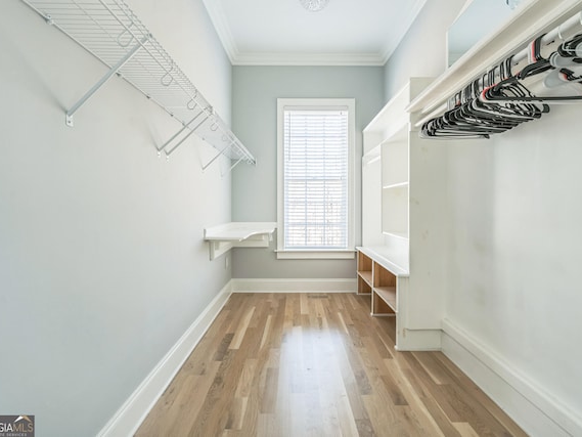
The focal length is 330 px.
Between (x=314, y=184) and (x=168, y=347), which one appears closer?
(x=168, y=347)

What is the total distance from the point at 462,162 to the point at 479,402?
137 centimetres

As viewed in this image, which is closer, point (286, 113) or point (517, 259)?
point (517, 259)

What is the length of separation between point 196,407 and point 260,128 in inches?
119

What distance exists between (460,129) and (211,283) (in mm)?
2294

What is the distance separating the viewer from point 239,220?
12.8 feet

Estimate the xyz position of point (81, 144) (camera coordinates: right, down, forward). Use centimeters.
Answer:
(-73, -26, 116)

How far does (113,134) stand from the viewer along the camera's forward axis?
4.48 feet

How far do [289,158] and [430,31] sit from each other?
1.89 m

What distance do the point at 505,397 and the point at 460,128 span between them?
134 cm

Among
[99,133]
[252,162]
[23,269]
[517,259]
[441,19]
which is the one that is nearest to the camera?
[23,269]

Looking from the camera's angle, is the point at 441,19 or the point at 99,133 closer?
the point at 99,133

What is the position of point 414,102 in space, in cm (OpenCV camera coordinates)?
(81, -76, 211)

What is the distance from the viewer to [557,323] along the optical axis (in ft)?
4.28

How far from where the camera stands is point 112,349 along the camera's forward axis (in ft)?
4.43

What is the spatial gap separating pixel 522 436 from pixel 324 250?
2.62 metres

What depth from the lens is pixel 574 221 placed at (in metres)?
1.23

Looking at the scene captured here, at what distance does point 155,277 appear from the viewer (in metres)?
1.77

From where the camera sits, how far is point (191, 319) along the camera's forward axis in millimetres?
2359

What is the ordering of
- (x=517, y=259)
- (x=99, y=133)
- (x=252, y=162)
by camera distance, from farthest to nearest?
(x=252, y=162)
(x=517, y=259)
(x=99, y=133)

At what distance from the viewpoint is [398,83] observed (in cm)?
336

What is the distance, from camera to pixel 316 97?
3864mm

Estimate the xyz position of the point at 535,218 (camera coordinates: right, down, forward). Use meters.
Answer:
(1.10, 0.00, 1.44)
